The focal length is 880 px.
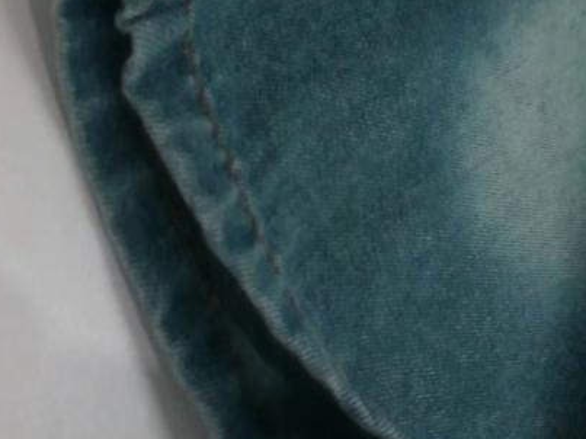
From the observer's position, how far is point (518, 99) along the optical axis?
24.3 centimetres

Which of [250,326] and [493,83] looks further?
[493,83]

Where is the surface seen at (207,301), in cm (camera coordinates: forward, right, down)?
(17.4, -1.7, 1.6)

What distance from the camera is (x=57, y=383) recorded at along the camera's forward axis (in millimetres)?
155

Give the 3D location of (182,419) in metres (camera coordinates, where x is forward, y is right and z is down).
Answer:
(0.172, -0.021, 0.038)

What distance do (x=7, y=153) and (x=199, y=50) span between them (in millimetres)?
42

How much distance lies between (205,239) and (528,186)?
112 millimetres

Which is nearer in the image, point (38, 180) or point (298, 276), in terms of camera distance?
point (38, 180)

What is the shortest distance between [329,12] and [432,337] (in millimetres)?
82

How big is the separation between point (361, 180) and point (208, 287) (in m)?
0.048

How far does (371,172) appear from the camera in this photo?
20.3 centimetres

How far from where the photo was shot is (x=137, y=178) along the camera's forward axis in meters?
0.163

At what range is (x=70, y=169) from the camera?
0.156 metres

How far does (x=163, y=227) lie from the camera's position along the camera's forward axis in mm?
167

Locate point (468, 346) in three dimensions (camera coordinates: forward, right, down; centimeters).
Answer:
(22.7, 4.5, 3.2)

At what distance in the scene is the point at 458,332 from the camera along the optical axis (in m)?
0.224

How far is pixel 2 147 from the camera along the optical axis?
148 millimetres

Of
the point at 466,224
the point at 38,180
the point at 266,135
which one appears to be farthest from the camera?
the point at 466,224

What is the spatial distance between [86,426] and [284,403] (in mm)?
44

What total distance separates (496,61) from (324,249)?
0.265ft

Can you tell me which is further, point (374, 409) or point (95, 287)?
point (374, 409)

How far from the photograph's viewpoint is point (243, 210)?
17.7 cm

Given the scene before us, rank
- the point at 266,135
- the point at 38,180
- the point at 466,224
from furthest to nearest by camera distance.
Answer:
the point at 466,224 → the point at 266,135 → the point at 38,180
